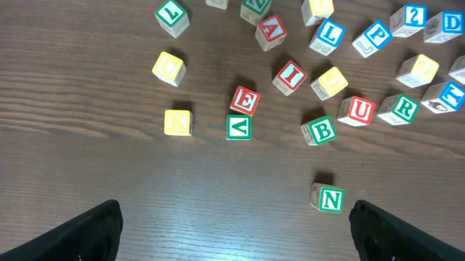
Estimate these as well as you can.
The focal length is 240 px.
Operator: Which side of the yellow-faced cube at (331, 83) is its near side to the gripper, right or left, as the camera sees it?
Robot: Left.
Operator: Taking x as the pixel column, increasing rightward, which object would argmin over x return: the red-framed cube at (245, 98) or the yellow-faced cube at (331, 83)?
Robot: The red-framed cube.
